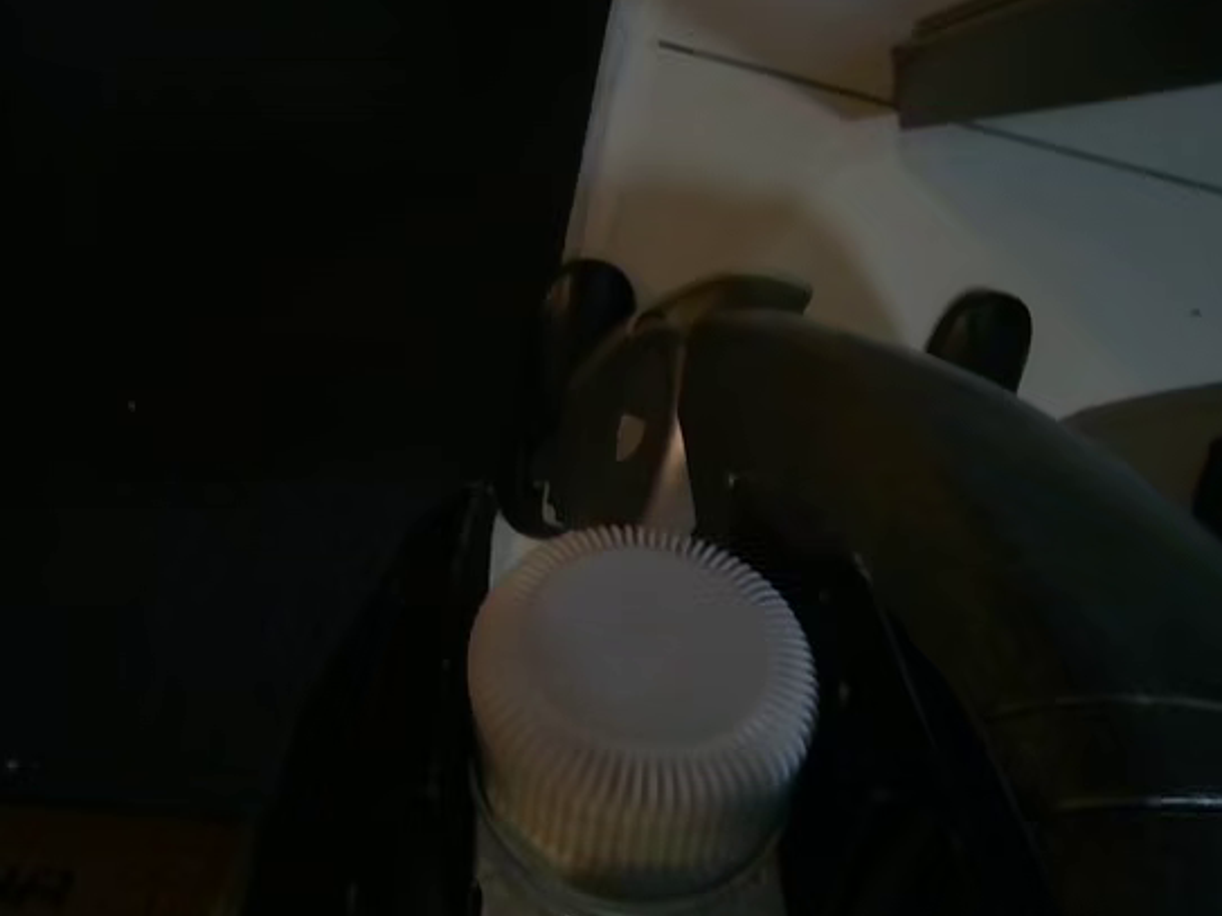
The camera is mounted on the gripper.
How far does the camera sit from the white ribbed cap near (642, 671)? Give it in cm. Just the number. 7.3
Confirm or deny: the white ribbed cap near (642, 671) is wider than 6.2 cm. nope
